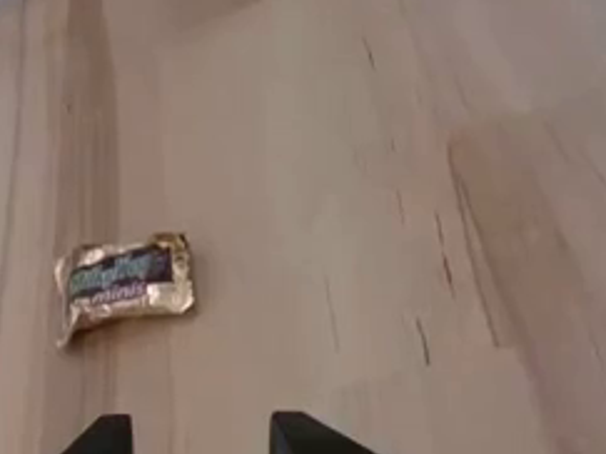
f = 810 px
- What's the range from the camera to the surface at [442, 46]?
- About 28.5 centimetres.
- What's the depth of the surface at [18, 365] in this frame?
- About 26.0 centimetres.
- What's the distance from my viewpoint to the surface at [248, 450]?
- About 21.7 centimetres.
- is the surface at [155, 210] more distant from the lens than the surface at [564, 452]
- Yes.
- How far away from the viewer does the surface at [118, 250] sit?
- About 26.0 centimetres.
- Any idea how far the surface at [118, 250] is from the surface at [18, 365]?
- About 5.3 centimetres.
- Estimate the distance between the camera and the surface at [405, 188].
- About 25.5 centimetres.
